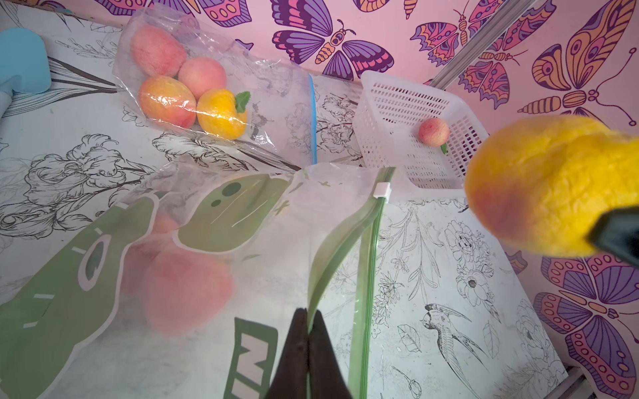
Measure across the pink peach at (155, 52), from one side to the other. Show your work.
Actual size ≈ 6.6 cm
Edges: (144, 71), (169, 33)
Apparent size = √((169 − 144)² + (71 − 33)²) = 45 px
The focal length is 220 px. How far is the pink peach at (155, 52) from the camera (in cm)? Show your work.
Depth = focal length × actual size ÷ apparent size = 220 × 6.6 ÷ 45 = 32.3 cm
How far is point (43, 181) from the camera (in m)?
0.26
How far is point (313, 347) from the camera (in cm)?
7.2
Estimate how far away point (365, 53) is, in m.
0.58
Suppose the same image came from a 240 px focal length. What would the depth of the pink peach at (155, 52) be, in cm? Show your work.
Depth = focal length × actual size ÷ apparent size = 240 × 6.6 ÷ 45 = 35.2 cm
